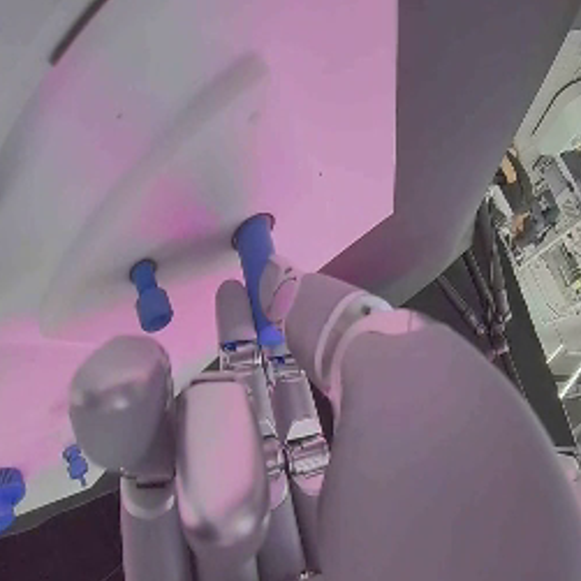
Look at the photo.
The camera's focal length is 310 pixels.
Comparing point 480,103 and the blue peg located at 253,253, the smaller distance from the camera belongs to the blue peg located at 253,253.
Point 195,334 has a depth from the camera of 19.5 cm.
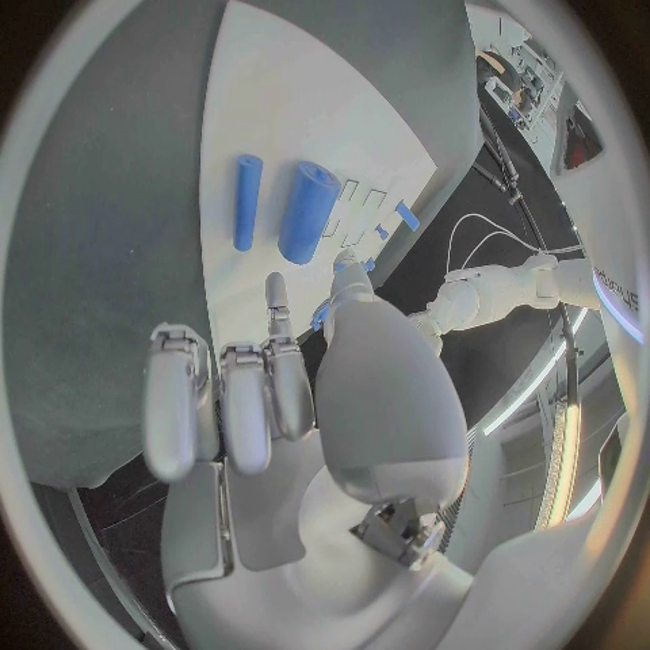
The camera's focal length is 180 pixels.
Comparing the thick blue cylinder located at 308,211 and the thin blue cylinder located at 248,202, the smaller distance from the camera belongs to the thin blue cylinder.
Point 474,316 has a depth from the camera of 31.0 cm.
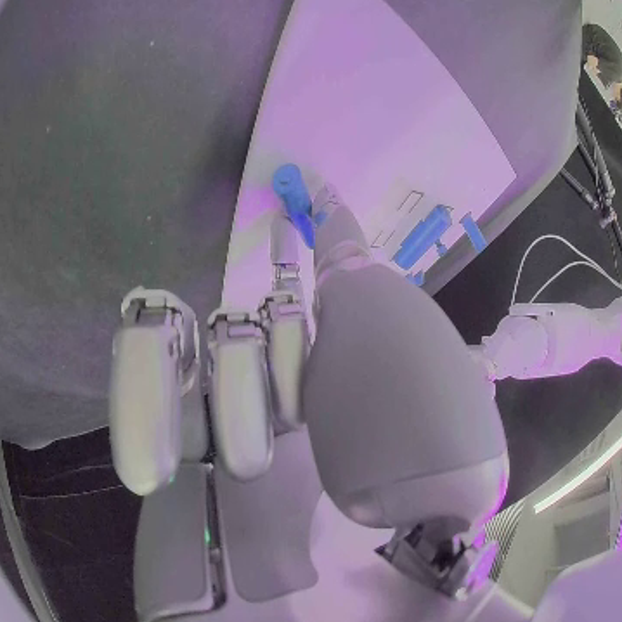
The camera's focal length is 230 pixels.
Comparing point 239,262 and the board located at 395,97, the smaller distance from the camera belongs to the board located at 395,97.
Point 340,38 has a depth from the camera of 6.3 cm.
